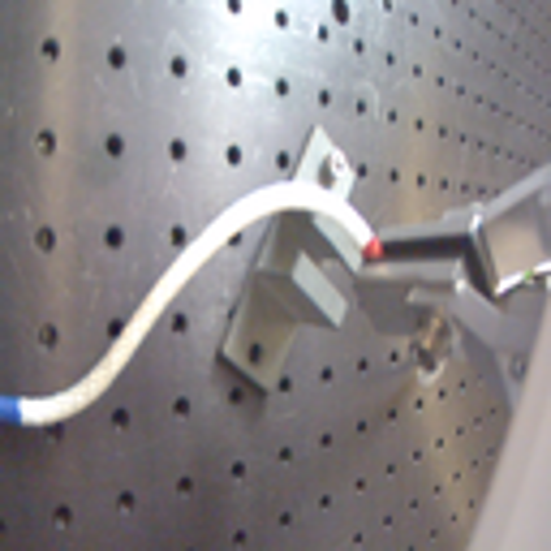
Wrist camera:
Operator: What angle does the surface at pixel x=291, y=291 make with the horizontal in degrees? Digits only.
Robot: 89
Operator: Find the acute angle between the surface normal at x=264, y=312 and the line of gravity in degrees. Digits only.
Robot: 0
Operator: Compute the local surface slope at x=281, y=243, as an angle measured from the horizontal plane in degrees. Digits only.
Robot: 28
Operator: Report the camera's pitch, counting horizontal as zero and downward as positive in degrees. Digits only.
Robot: 54
